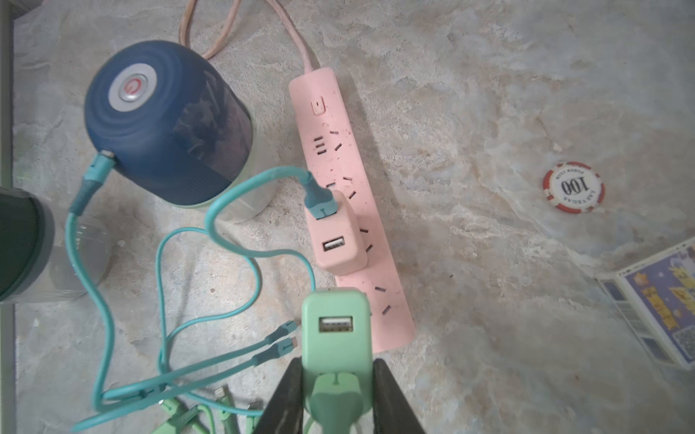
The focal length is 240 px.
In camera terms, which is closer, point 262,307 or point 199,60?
point 199,60

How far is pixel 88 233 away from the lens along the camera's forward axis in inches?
9.25

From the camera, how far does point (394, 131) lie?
23.4 cm

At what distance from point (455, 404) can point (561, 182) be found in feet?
0.597

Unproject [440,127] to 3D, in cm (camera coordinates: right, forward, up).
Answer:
(9.7, 22.8, 9.0)

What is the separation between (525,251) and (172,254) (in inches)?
12.45

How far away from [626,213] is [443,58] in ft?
0.642

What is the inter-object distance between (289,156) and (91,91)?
0.141 meters

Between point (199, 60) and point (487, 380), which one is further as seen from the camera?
point (487, 380)

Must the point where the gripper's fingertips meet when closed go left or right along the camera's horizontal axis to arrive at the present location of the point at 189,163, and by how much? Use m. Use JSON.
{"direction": "left", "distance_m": 0.088}

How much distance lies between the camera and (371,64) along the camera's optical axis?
256mm

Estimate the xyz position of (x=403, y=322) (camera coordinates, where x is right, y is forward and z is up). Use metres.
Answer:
(0.046, 0.168, -0.059)

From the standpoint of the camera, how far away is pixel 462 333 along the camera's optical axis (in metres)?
0.186

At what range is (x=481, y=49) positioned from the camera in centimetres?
23.9

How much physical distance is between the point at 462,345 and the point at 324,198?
0.500 ft

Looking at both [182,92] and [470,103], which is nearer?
[182,92]

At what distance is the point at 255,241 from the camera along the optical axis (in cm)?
23.1

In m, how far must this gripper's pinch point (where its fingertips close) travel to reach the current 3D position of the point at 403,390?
0.119

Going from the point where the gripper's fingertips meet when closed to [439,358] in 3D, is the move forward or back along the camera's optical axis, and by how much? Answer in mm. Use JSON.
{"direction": "forward", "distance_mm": 89}

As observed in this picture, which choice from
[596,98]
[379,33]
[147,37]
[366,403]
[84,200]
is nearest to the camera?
[366,403]

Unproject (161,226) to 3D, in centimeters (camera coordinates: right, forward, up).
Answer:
(-18.1, 25.1, 0.3)

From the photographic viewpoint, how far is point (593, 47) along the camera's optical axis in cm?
22.1

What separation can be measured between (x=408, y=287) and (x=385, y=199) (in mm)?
74

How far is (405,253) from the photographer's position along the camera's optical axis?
206mm

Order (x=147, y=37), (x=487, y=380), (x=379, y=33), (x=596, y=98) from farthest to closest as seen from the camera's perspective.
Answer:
(x=147, y=37)
(x=379, y=33)
(x=596, y=98)
(x=487, y=380)

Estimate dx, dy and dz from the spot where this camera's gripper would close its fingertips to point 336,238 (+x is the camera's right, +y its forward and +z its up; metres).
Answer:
(-0.001, 0.044, 0.046)

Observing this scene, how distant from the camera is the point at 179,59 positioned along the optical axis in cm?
13.9
